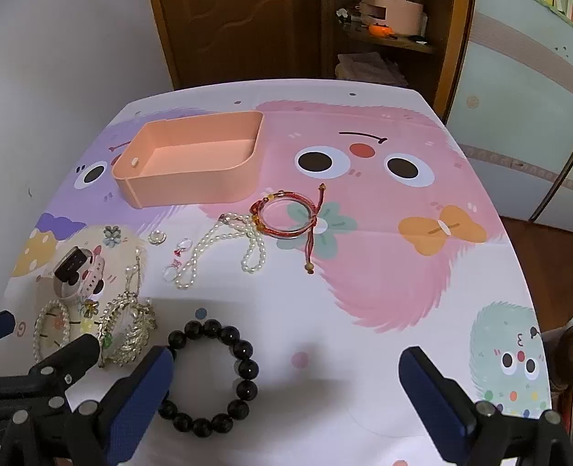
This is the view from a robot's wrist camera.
how far away is the surface at <461, 155> from the camera in this shot around 35.9 centimetres
distance from camera to the pink tray at <190, 182>? around 27.7 centimetres
the camera and the surface at <429, 336> more than 40 centimetres apart? (yes/no) no
